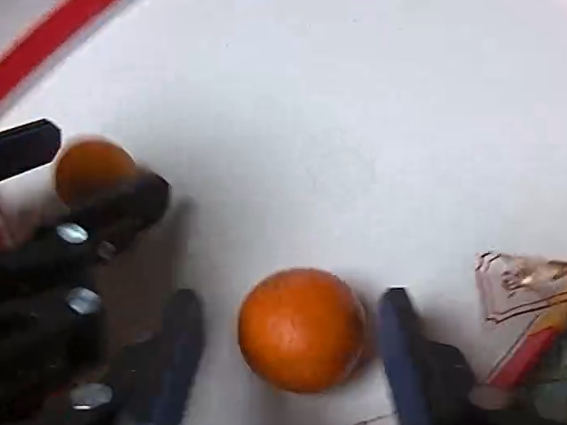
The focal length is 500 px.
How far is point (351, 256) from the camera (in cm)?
14.7
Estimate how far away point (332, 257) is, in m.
0.149
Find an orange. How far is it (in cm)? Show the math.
Position in the image: (299, 322)
Edges: (238, 330), (364, 330)
Size in pixels = 364 - 238 = 126 px
Actual size ≈ 3.2 cm
Distance from the camera = focal length * actual size / size in pixels = 500 * 3.2 / 126 = 12.7 cm
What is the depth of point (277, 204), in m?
0.163
